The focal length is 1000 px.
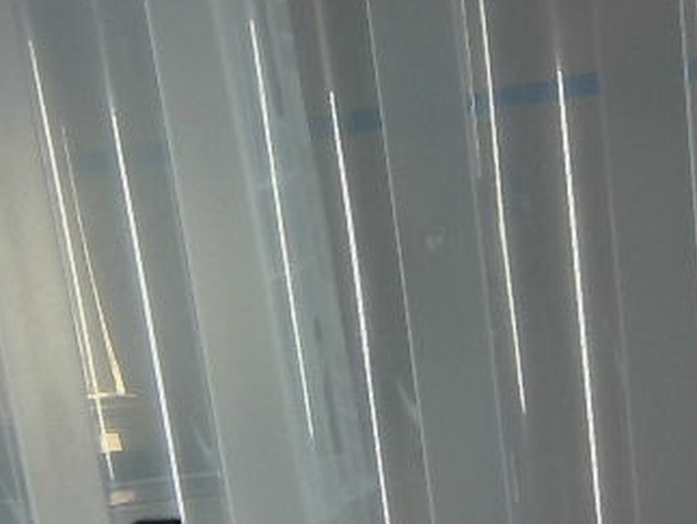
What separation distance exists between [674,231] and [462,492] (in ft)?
0.546

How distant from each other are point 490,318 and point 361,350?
65 millimetres

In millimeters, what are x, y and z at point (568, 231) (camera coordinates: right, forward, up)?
(104, 469, 14)

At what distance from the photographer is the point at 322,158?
18.35 inches

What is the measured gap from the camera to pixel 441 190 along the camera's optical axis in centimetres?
46.7

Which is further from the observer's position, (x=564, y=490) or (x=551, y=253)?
(x=564, y=490)

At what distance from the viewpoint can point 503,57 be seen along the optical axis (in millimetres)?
448

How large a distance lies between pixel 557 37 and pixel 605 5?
25 millimetres

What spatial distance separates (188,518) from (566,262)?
8.66 inches

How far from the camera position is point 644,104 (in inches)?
17.69

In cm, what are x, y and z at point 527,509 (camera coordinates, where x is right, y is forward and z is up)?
(9.0, 51.0, -12.4)

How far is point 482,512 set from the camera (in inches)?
20.14

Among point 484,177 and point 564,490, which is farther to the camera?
point 564,490

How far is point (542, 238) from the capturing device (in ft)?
1.543

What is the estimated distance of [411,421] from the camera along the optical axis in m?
0.500

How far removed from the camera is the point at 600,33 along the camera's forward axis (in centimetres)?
44.2

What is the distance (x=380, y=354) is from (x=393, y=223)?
0.216ft

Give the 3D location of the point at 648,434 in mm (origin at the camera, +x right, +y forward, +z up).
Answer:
(148, 495, -85)

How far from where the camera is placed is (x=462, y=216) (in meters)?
0.470

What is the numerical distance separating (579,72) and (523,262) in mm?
93
